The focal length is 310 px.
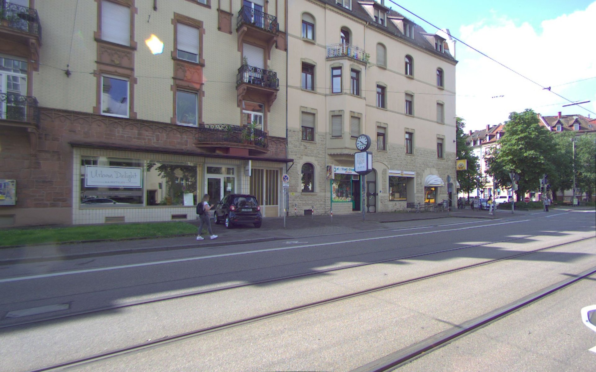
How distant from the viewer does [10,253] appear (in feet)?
25.4

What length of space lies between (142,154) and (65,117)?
3455 mm

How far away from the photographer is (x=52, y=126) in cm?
1364

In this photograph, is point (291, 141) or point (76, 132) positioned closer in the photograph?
point (76, 132)

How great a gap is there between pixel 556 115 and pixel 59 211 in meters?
97.6

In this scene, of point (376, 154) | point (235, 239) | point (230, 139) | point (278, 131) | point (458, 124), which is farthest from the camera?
point (458, 124)

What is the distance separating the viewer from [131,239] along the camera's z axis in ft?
32.8

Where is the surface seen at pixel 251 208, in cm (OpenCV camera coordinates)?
(-226, 92, 1427)

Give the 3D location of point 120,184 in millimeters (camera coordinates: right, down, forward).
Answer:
(-10639, -208, 18063)

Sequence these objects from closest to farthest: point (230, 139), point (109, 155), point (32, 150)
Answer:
point (32, 150)
point (109, 155)
point (230, 139)

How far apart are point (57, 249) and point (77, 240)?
1007 millimetres

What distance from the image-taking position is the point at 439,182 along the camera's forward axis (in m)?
28.9

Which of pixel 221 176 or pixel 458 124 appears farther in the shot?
pixel 458 124

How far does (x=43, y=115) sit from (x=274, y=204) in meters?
12.5

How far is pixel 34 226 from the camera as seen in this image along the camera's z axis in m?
11.5

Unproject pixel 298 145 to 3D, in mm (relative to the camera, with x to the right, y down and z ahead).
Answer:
(-104, -2821, 21150)

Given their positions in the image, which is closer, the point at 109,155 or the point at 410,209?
the point at 109,155

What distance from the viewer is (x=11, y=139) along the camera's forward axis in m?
12.9

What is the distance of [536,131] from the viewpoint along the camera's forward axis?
41971 millimetres

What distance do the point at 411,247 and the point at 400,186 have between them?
21587 millimetres

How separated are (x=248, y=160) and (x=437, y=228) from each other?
35.6 ft

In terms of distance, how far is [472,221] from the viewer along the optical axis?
19.2 meters

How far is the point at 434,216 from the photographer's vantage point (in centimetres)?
2276
